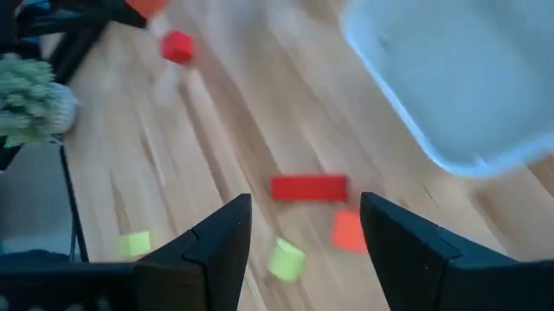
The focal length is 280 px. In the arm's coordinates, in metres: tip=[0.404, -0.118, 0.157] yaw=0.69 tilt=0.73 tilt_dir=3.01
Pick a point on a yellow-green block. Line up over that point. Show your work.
Yellow-green block: at (286, 258)
Where the gripper would land: (390, 202)
Error right in the picture ≈ -0.097 m
Error up in the picture ≈ -0.055 m
Picture right, in the arm's axes = (cos(yaw), sin(yaw)) = (cos(0.69), sin(0.69)) = (0.771, 0.637)
Picture up, in the arm's axes = (-sin(yaw), cos(yaw)) = (-0.637, 0.771)
Move = error right * picture right + error up * picture up = -0.097 * (0.771, 0.637) + (-0.055) * (-0.637, 0.771) = (-0.040, -0.104) m
Target = tip + move = (0.404, -0.118) + (-0.040, -0.104) = (0.364, -0.222) m
Distance to move = sqrt((-0.040)^2 + (-0.104)^2) = 0.111 m
Lined up before moving (within 0.02 m)? 0.111 >= 0.02, so no
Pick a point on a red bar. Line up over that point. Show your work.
Red bar: at (309, 187)
Where the gripper would land: (390, 202)
Error right in the picture ≈ -0.071 m
Error up in the picture ≈ 0.013 m
Picture right, in the arm's axes = (cos(yaw), sin(yaw)) = (cos(0.69), sin(0.69)) = (0.771, 0.637)
Picture up, in the arm's axes = (-sin(yaw), cos(yaw)) = (-0.637, 0.771)
Move = error right * picture right + error up * picture up = -0.071 * (0.771, 0.637) + 0.013 * (-0.637, 0.771) = (-0.063, -0.035) m
Target = tip + move = (0.404, -0.118) + (-0.063, -0.035) = (0.341, -0.153) m
Distance to move = sqrt((-0.063)^2 + (-0.035)^2) = 0.072 m
Lined up before moving (within 0.02 m)? 0.072 >= 0.02, so no
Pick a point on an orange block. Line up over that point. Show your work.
Orange block: at (348, 231)
Where the gripper would land: (390, 202)
Error right in the picture ≈ -0.030 m
Error up in the picture ≈ -0.023 m
Picture right, in the arm's axes = (cos(yaw), sin(yaw)) = (cos(0.69), sin(0.69)) = (0.771, 0.637)
Picture up, in the arm's axes = (-sin(yaw), cos(yaw)) = (-0.637, 0.771)
Move = error right * picture right + error up * picture up = -0.030 * (0.771, 0.637) + (-0.023) * (-0.637, 0.771) = (-0.008, -0.037) m
Target = tip + move = (0.404, -0.118) + (-0.008, -0.037) = (0.396, -0.155) m
Distance to move = sqrt((-0.008)^2 + (-0.037)^2) = 0.038 m
Lined up before moving (within 0.02 m)? 0.038 >= 0.02, so no
